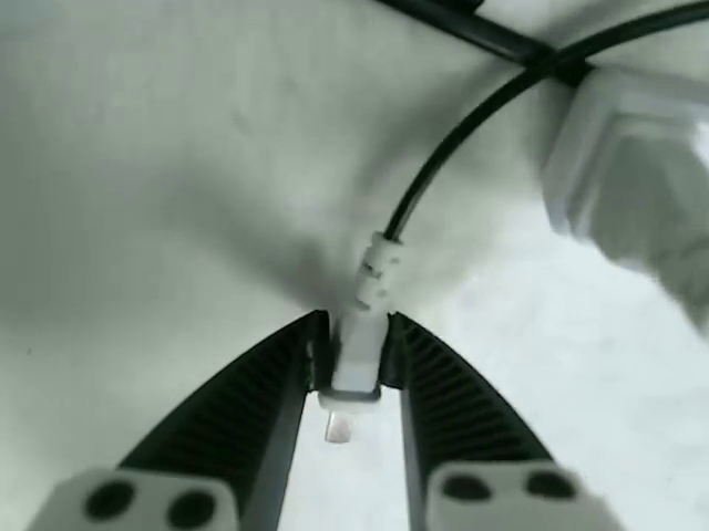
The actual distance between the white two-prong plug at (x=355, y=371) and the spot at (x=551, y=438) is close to sixty-five millimetres.
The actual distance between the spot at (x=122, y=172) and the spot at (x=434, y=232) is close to seventy-one millimetres.
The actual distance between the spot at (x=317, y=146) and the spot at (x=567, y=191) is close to fifty-three millimetres.
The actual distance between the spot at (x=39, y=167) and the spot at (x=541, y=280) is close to one hundred seventeen millimetres.
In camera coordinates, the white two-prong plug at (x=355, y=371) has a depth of one hundred sixteen millimetres.
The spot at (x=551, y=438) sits one hundred forty-two millimetres from the camera.
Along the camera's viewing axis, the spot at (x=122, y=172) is one hundred ten millimetres out.
